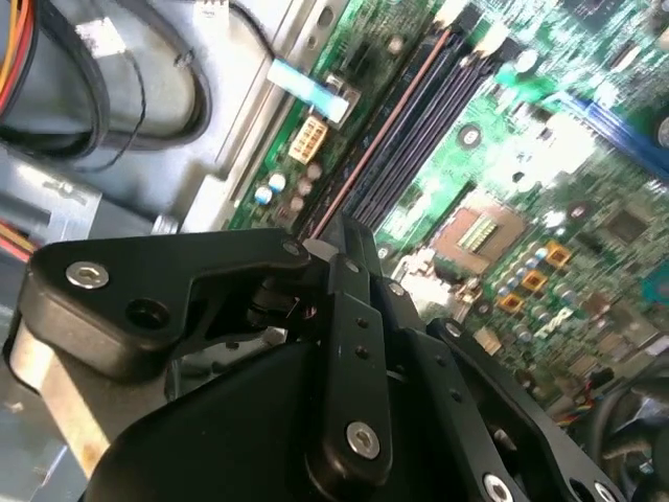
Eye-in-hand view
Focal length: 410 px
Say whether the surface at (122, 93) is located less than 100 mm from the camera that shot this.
No
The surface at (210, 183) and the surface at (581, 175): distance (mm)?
191 mm
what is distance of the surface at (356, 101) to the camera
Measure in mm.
187 mm
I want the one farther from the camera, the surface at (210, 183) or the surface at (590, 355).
The surface at (590, 355)
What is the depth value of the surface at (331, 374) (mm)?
72 mm
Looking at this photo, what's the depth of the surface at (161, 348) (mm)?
65 mm
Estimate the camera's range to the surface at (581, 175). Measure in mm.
210 mm
